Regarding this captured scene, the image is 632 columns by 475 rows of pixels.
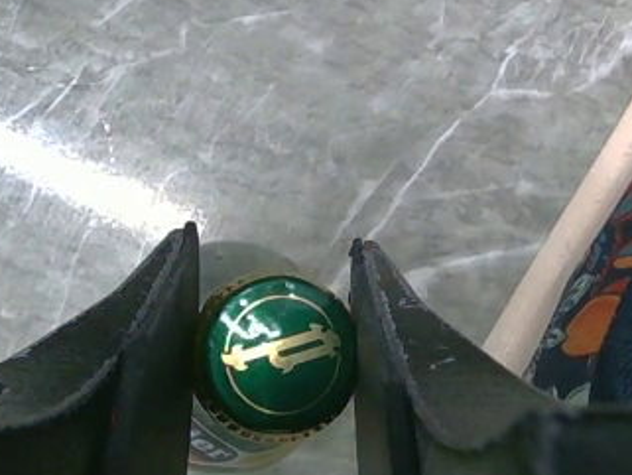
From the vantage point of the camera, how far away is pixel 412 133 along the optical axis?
335mm

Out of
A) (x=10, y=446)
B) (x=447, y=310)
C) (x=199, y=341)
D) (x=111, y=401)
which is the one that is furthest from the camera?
(x=447, y=310)

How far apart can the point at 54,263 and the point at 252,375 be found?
0.647 ft

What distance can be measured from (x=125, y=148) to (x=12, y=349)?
3.44 inches

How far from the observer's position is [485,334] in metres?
0.331

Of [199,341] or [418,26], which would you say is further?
[418,26]

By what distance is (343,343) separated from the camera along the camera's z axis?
12.8 cm

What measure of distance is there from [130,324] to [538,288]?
264 mm

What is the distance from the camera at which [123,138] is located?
12.18 inches

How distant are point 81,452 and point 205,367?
0.054 metres

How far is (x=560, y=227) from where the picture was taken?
1.125ft

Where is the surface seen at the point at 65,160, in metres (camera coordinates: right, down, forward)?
(-0.099, -0.031, 0.304)

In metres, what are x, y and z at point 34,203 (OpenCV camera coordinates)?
(-0.110, -0.013, 0.300)

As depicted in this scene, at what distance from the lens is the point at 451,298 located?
0.330 metres

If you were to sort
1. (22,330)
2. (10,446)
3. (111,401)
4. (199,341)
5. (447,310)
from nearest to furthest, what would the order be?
(10,446) → (111,401) → (199,341) → (22,330) → (447,310)

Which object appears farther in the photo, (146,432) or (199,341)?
(199,341)

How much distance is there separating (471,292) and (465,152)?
0.200 ft

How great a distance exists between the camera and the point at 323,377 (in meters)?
0.127

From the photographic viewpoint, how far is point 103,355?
0.293 feet

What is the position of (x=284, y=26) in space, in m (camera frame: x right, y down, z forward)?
(-0.014, -0.092, 0.329)

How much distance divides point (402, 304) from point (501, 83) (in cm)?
26.2

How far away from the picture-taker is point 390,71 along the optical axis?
13.25 inches

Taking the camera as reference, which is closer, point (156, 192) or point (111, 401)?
point (111, 401)
